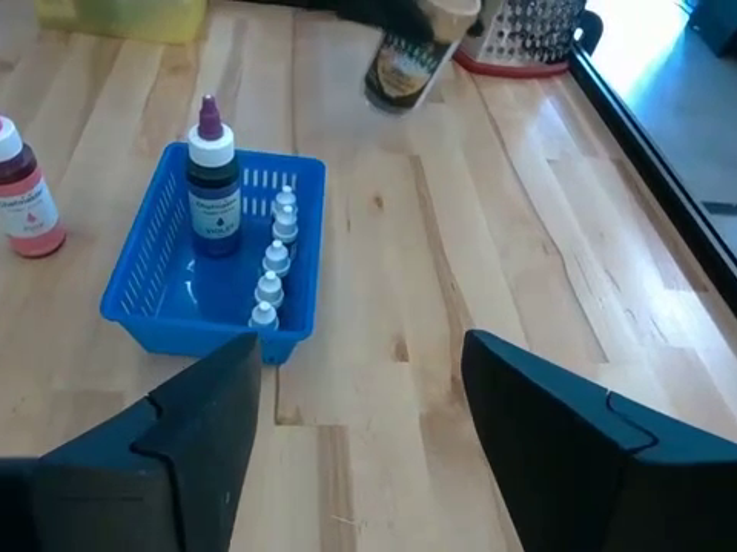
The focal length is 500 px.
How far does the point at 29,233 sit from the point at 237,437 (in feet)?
1.01

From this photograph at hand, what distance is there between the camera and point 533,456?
8.2 centimetres

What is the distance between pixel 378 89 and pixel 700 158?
2.32 metres

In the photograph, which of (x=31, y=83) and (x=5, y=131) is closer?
(x=5, y=131)

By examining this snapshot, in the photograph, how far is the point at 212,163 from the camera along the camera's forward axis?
0.29 metres

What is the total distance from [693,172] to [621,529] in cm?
251.0

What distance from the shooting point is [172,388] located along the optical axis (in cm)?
7.5

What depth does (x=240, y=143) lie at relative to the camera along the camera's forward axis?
1.472 feet

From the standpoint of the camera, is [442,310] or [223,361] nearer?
[223,361]

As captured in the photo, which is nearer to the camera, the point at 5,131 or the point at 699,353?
the point at 5,131

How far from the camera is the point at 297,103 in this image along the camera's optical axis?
504 millimetres

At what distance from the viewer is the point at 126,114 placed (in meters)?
0.45

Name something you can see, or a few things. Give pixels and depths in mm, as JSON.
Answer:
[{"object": "darker dropper bottle", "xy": [211, 193], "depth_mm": 310}]

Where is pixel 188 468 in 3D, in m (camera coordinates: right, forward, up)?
(-0.023, 0.063, -0.025)

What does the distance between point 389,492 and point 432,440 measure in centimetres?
4.2

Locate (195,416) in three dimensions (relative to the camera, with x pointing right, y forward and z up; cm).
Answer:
(-2.4, 6.7, -1.9)

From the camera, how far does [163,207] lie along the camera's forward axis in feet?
1.07

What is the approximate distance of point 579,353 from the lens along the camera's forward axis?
367 mm
